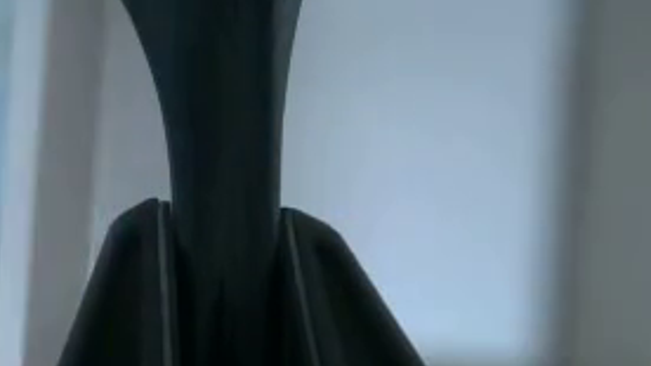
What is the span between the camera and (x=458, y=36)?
576 millimetres

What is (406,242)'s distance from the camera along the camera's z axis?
555mm

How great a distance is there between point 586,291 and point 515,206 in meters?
0.073

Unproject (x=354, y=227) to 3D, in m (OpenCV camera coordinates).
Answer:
(0.018, 0.032, 0.550)

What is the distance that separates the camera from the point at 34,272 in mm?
391

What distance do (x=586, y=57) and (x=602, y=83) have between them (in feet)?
0.112

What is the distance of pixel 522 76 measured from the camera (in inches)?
22.82

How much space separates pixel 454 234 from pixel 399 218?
38 mm

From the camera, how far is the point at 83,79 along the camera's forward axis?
477 mm

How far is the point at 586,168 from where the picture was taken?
0.553m

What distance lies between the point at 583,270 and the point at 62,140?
344 mm

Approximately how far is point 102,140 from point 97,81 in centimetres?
4.1

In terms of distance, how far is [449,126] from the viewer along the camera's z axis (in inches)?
22.43

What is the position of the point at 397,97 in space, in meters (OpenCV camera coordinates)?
(0.047, -0.059, 0.568)

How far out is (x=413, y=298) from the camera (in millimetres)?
549

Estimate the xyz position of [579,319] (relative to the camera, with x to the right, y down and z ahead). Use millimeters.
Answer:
(160, 90, 534)

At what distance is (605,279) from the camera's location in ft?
1.671

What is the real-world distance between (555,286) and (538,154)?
91mm
